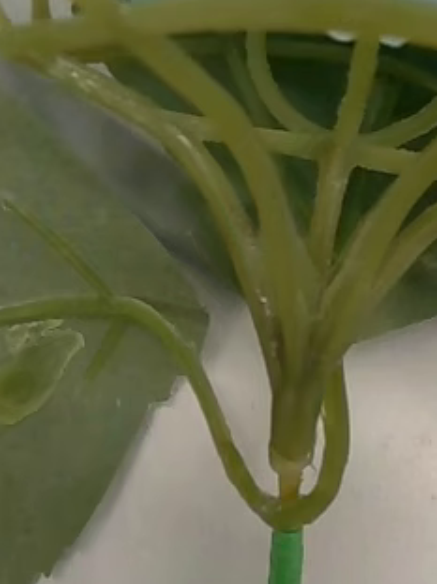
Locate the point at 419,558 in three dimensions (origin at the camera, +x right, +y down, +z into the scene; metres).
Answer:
(0.030, 0.039, 0.105)

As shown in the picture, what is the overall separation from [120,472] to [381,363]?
1.52 inches

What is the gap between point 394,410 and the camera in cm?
10.1

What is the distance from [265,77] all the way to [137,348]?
38 mm

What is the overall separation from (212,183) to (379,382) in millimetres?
36

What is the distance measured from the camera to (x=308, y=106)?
9.0cm

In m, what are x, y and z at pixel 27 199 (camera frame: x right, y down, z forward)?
(-0.024, -0.012, 0.097)

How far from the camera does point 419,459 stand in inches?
4.03

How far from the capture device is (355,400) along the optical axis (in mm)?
100

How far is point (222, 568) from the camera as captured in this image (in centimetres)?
10.5

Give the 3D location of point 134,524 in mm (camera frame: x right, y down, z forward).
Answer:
(-12, 33, 103)

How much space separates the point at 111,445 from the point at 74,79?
0.155ft

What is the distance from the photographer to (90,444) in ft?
0.329

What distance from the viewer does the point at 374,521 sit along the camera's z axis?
0.104m

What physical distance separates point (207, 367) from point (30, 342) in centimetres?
2.3

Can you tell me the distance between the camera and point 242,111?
0.087 metres

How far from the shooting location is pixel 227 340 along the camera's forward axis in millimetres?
97
